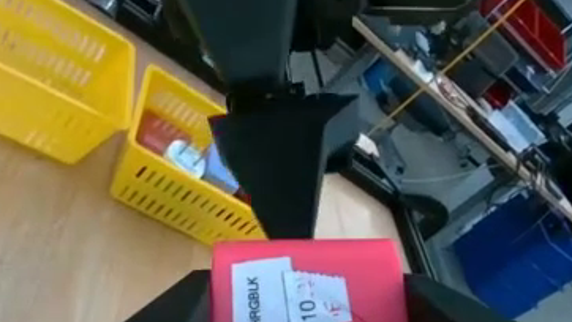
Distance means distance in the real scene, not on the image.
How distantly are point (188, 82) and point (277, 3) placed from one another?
45.1 cm

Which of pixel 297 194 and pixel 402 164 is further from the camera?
pixel 402 164

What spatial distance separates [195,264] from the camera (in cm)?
36.1

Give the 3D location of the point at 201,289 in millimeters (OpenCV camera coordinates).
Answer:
(-15, 24, 91)

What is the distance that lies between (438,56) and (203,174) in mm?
2544

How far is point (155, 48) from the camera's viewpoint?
545mm

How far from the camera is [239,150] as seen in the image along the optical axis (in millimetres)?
169

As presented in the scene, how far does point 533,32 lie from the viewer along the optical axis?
4.190 m

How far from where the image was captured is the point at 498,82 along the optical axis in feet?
11.744

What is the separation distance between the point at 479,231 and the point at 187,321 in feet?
11.245

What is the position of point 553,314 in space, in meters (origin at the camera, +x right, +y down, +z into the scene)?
(1.840, 1.066, 3.553)

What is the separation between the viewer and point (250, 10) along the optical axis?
112 millimetres

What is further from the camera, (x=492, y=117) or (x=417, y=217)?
(x=492, y=117)

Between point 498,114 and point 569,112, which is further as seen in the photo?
point 569,112

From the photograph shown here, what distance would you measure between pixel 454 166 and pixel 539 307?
1113 millimetres

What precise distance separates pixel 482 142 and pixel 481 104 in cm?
54.1

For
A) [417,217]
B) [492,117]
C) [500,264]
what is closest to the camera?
[417,217]

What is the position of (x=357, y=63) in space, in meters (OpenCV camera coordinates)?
(0.331, -0.449, 2.471)

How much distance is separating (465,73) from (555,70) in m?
1.667

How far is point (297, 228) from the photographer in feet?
0.503

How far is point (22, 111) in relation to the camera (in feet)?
0.985

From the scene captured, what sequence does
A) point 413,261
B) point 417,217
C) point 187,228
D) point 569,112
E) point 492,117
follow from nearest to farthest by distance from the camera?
point 187,228 < point 413,261 < point 417,217 < point 492,117 < point 569,112

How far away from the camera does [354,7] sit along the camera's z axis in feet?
0.625
